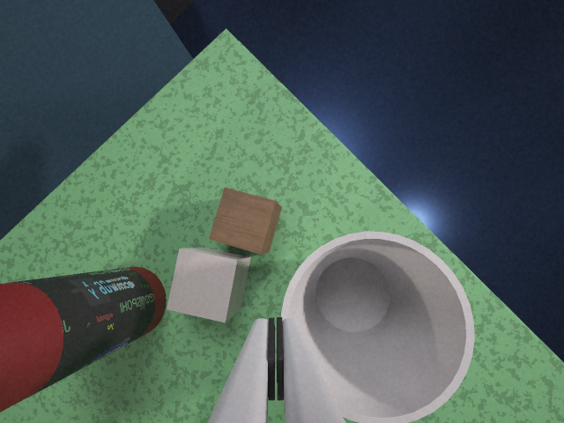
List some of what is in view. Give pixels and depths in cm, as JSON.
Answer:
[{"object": "block", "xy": [246, 221], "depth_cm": 17.4}, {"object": "cup", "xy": [382, 325], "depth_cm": 18.1}, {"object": "bottle", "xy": [70, 324], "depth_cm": 12.8}, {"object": "cube", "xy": [208, 283], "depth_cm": 17.0}]

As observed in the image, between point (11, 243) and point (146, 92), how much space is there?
0.46 metres

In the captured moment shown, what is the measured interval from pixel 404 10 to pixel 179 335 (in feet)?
4.40

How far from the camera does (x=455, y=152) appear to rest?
1.04 m

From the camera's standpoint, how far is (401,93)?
1.08 m

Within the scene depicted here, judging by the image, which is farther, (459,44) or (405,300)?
(459,44)

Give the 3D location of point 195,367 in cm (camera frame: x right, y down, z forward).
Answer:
(-5.8, 10.5, 20.1)

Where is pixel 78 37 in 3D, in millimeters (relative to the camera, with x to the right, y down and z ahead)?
(-292, -250, 431)

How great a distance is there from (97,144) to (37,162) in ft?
0.35

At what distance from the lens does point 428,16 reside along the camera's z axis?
3.615 feet

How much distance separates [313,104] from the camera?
111.7 cm

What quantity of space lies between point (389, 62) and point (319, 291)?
3.770 ft

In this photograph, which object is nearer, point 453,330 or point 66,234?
point 453,330

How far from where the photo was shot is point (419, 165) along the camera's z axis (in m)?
1.05

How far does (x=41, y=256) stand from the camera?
0.729 feet

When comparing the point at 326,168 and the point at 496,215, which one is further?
the point at 496,215

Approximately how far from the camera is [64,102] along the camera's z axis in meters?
0.49

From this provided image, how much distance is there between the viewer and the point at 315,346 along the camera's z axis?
14.7 centimetres
